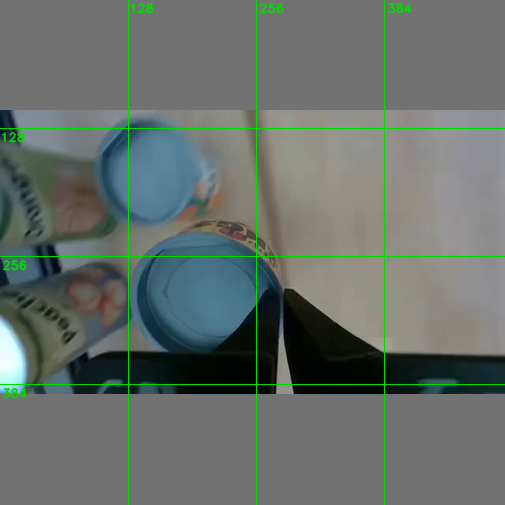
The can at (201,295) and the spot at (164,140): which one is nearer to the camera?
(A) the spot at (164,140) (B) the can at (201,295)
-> B
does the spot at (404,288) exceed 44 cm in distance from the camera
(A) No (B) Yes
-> A
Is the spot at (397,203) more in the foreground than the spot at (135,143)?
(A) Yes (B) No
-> B
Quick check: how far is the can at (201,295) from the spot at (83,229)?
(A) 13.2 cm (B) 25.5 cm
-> A
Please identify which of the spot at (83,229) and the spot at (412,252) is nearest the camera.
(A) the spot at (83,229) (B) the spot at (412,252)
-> A
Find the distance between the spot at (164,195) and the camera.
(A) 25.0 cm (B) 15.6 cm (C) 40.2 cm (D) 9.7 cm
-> B
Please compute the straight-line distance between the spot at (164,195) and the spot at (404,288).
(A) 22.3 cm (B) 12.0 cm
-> A
